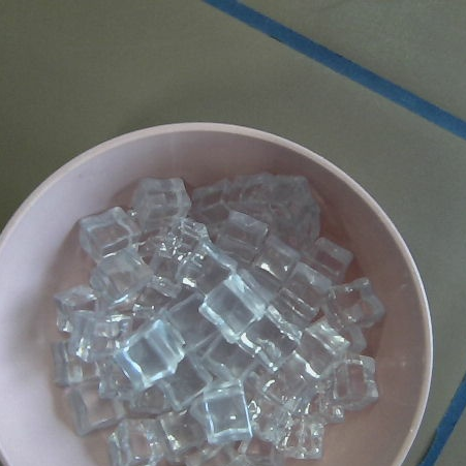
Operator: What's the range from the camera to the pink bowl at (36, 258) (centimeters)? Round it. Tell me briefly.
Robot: The pink bowl at (36, 258) is at a depth of 23 cm.
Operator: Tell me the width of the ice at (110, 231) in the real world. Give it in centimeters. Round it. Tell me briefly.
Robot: Side to side, the width of the ice at (110, 231) is about 3 cm.
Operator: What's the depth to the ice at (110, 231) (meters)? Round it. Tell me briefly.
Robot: From the viewpoint of this photo, the ice at (110, 231) is 0.25 m away.
